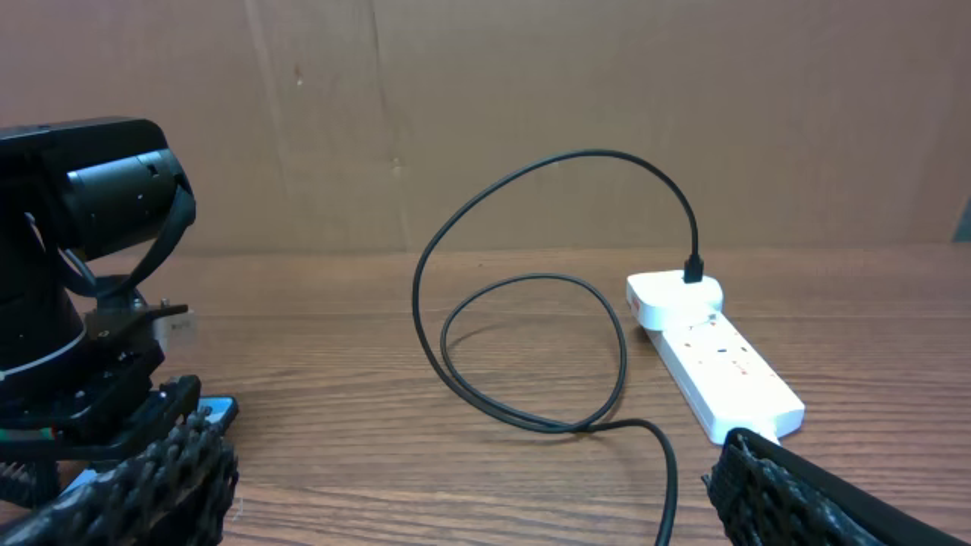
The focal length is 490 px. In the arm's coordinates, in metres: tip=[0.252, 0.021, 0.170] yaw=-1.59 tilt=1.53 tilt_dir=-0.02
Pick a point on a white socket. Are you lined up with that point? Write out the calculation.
White socket: pixel (713, 357)
Spot straight below the gripper: below the picture
Gap right in the picture ≈ 0.164 m
Gap up in the picture ≈ 0.231 m
Picture right, in the arm's axes = (cos(yaw), sin(yaw)) = (cos(-1.59), sin(-1.59)) = (-0.019, -1.000)
Picture up, in the arm's axes = (-sin(yaw), cos(yaw)) = (1.000, -0.019)
Move = gap right * picture right + gap up * picture up = 0.164 * (-0.019, -1.000) + 0.231 * (1.000, -0.019) = (0.228, -0.168) m
Target = tip + move = (0.252, 0.021) + (0.228, -0.168) = (0.480, -0.147) m
Length of the move = sqrt(0.228^2 + (-0.168)^2) = 0.283 m
Lined up (within 0.02 m)? 0.283 >= 0.02, so no
